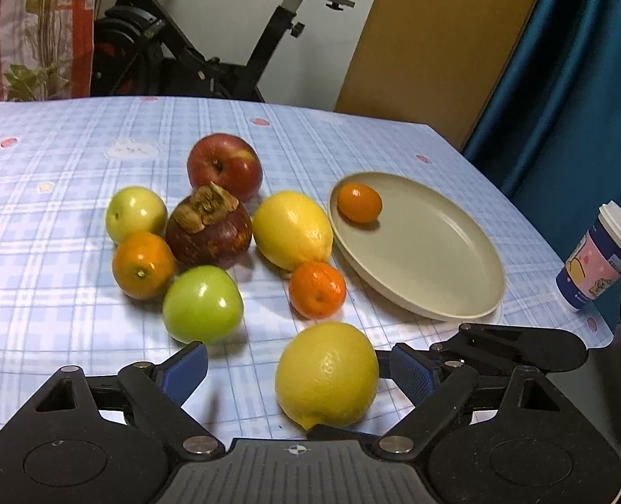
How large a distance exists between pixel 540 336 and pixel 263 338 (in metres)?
0.17

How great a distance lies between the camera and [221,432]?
144 millimetres

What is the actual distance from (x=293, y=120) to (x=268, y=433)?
0.40 metres

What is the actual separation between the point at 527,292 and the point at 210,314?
1.093 ft

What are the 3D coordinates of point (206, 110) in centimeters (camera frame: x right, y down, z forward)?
(-13.6, -18.9, 39.5)

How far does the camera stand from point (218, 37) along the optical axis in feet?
3.61

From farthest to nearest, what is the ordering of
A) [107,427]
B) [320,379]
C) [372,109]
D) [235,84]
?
[235,84], [372,109], [320,379], [107,427]

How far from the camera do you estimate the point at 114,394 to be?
8.0cm

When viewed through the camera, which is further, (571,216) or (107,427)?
(571,216)

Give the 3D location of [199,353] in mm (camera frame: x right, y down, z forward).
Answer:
(-45, 41, 125)

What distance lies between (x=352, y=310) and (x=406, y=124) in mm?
503

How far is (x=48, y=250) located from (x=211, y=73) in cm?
91.5

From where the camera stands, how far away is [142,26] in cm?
77.5

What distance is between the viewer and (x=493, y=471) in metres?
0.05

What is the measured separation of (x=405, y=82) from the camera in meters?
0.61

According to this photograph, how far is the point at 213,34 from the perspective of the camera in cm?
108.9

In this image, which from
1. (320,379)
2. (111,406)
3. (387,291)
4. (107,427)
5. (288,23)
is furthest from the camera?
(288,23)

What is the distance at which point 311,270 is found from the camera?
7.69 inches

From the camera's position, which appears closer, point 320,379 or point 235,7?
point 320,379

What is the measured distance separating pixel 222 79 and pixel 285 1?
32.6 centimetres

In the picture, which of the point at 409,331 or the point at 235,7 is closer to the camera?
the point at 409,331

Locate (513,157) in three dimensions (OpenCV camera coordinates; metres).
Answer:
(0.441, -0.210, 0.603)

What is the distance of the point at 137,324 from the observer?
174 mm
